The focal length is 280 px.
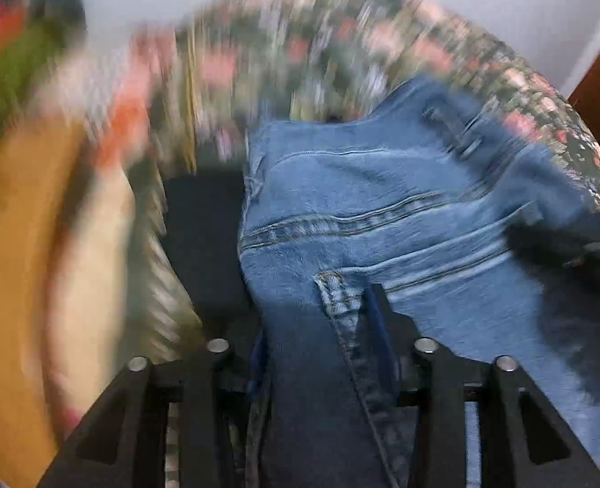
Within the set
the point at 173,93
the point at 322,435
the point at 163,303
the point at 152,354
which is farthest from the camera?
the point at 173,93

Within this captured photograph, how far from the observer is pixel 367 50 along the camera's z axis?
23.5 centimetres

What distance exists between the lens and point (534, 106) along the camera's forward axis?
25.8cm

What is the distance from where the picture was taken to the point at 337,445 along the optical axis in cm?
8.4

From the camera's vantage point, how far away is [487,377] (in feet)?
0.196

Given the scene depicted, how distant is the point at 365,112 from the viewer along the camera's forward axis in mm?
242

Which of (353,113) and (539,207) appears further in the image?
(353,113)

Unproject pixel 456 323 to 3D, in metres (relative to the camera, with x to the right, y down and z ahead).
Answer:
(0.071, 0.038, 0.110)

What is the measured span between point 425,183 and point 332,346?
0.308 ft

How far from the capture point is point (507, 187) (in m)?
0.117

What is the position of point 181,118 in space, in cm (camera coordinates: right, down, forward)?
(-10.3, -10.4, 20.4)

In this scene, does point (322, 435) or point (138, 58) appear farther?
point (138, 58)

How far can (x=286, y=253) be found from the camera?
4.64 inches

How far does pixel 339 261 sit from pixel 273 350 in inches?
1.83

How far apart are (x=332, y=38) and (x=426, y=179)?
0.214m

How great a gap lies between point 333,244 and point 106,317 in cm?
15.9

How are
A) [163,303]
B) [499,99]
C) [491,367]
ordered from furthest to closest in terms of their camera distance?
[499,99] > [163,303] > [491,367]

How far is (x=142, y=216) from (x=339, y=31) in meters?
0.268

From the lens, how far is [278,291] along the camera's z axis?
11.3 centimetres

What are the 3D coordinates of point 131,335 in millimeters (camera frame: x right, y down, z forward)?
(-106, 59, 144)

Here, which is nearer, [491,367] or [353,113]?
[491,367]

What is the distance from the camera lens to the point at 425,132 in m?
0.152

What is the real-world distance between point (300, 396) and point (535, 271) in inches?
5.34
